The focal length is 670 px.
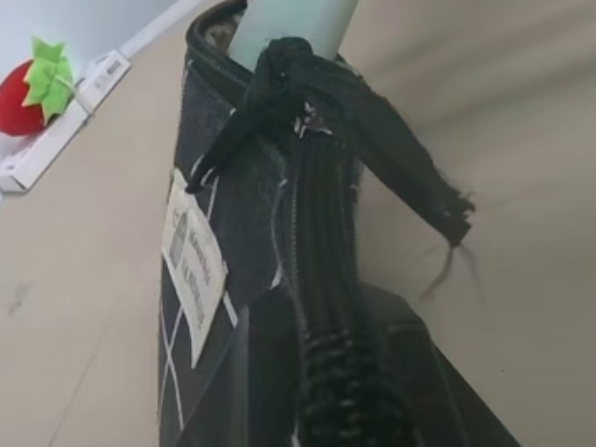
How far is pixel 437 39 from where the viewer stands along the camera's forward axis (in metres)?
0.294

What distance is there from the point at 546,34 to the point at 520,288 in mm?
113

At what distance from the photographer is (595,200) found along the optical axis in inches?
7.05

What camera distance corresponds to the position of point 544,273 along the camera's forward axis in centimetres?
17.3

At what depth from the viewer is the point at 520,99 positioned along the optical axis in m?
0.230

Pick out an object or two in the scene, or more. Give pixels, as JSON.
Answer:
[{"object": "dark zipper cord", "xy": [283, 88]}]

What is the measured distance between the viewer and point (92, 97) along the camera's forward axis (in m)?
0.723

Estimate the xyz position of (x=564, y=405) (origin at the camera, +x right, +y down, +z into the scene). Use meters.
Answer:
(0.057, 0.039, 0.143)

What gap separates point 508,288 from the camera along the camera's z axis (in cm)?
17.6

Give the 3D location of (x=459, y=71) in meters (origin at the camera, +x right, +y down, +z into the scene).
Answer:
(0.062, -0.058, 0.266)

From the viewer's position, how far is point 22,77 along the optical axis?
27.33 inches

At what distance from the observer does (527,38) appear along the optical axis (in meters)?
0.252

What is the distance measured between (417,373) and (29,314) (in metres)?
0.426

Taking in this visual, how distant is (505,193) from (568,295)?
48 millimetres
